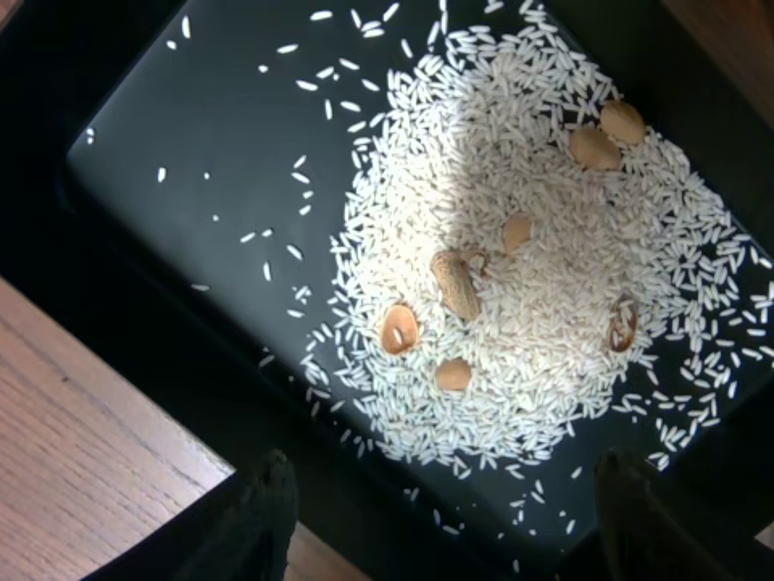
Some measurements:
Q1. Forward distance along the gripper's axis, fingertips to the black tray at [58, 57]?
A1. approx. 9.9 centimeters

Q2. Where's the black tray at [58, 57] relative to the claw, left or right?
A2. left

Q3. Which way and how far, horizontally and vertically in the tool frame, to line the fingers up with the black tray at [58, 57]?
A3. left 11.4 centimeters, up 6.7 centimeters

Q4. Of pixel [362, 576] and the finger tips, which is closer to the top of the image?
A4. the finger tips

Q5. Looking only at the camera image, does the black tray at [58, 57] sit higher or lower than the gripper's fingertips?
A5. higher

